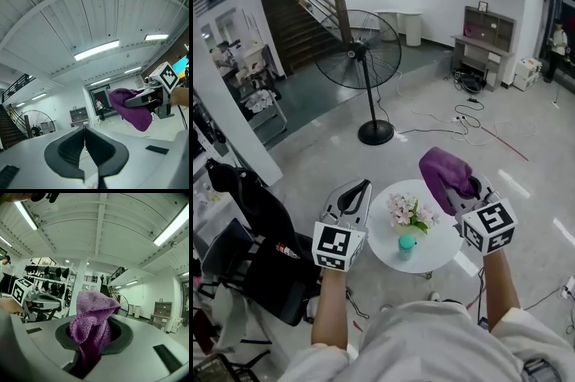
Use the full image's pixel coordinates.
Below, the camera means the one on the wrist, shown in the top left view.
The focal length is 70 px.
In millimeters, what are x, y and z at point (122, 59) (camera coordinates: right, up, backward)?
(1409, 1682, -3130)

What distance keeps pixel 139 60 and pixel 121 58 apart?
5.424ft

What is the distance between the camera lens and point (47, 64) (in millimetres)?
1836

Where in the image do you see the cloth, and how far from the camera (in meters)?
(132, 109), 0.201 meters

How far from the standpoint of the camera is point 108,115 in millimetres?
5286

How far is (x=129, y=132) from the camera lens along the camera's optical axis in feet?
7.023

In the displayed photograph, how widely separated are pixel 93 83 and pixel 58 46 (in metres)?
2.944

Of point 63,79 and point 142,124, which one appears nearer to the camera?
point 142,124

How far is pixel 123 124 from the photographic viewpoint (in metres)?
2.999

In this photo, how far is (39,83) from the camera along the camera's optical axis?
2.685m

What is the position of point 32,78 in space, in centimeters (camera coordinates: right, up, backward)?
(-324.5, 85.0, -274.4)

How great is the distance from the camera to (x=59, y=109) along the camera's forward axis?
346.1 cm

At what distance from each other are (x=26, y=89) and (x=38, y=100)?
122.6cm

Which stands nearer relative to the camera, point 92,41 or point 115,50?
point 92,41

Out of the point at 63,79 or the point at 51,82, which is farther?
the point at 63,79

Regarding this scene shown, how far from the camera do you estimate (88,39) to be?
1539 mm

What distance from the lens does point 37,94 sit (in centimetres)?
355.2

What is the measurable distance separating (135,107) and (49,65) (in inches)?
102.02
